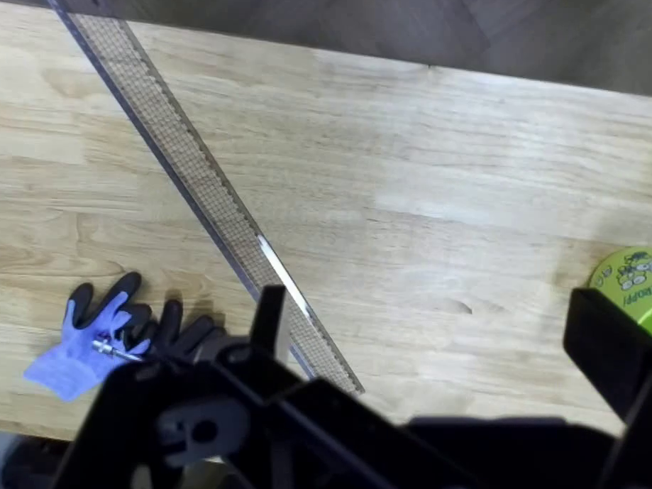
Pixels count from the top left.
- What's the distance to the spot at pixel (171, 8) from the camera position?
A: 66.2 inches
B: 45.2 inches
- B
- What's the z-distance of the spot at pixel (245, 329) from the camera?
A: 22.9 inches
B: 11.0 inches
C: 47.5 inches
D: 5.3 inches
- A
- What's the camera's distance to the spot at pixel (553, 248)?
A: 10.8 inches
B: 20.1 inches
- B
- Which one's nearer, the spot at pixel (345, 8) or the spot at pixel (71, 287)?
A: the spot at pixel (71, 287)
B: the spot at pixel (345, 8)
- A
- Depth reading at the spot at pixel (6, 403)?
A: 26.1 inches
B: 12.9 inches
C: 6.4 inches
- A
- How far does the camera sit from the spot at pixel (18, 101)?
A: 12.1 inches
B: 19.4 inches
- B
- How much distance lies between the spot at pixel (71, 287) and the spot at pixel (171, 8), point to point?
A: 31.7 inches
B: 104.8 inches
C: 57.7 inches
- A
